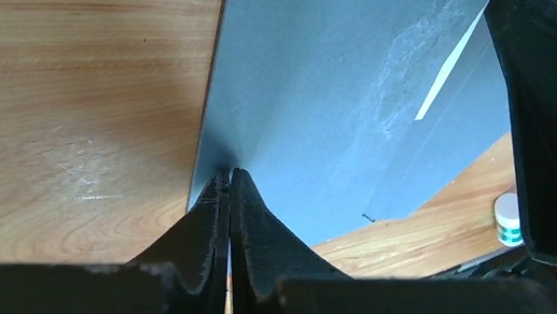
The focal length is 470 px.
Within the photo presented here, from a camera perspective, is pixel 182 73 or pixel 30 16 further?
pixel 182 73

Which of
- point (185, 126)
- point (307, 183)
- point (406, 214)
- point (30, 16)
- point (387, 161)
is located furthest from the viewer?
point (406, 214)

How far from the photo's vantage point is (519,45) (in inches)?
5.51

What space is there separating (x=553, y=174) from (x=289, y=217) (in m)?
0.094

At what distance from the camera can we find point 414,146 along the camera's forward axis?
205mm

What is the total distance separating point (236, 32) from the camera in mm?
109

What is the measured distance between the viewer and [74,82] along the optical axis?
3.80 inches

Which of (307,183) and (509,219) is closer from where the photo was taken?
(307,183)

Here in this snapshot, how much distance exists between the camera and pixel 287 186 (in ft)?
0.580

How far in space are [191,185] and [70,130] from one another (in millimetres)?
49

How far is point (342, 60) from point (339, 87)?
12 mm

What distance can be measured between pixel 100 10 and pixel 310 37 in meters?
0.056

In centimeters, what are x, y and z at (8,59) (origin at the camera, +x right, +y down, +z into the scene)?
(-5.3, -1.9, 8.5)

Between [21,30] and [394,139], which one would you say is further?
[394,139]

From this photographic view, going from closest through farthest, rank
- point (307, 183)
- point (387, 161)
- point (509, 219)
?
point (307, 183) → point (387, 161) → point (509, 219)

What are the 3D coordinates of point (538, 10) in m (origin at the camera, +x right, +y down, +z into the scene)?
(0.070, -0.040, 0.130)

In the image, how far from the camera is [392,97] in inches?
6.54

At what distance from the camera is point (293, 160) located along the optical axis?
165 mm

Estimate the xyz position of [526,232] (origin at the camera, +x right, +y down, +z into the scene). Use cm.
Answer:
(7.3, 2.2, 14.7)

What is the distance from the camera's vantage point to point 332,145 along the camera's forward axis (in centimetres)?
17.0

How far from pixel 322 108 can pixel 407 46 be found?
3.2cm

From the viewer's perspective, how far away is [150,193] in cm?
14.0
